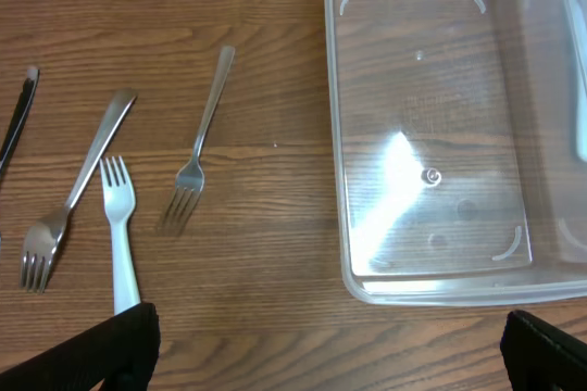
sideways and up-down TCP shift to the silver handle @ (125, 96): left by 18.6 cm, up by 1.5 cm
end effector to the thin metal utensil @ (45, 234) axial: 16.8 cm
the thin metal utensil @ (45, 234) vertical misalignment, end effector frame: down by 7.9 cm
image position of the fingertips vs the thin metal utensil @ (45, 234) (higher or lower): lower
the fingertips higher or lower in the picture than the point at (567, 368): higher
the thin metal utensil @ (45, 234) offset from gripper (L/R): left by 23.1 cm
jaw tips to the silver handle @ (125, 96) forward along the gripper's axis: 25.2 cm
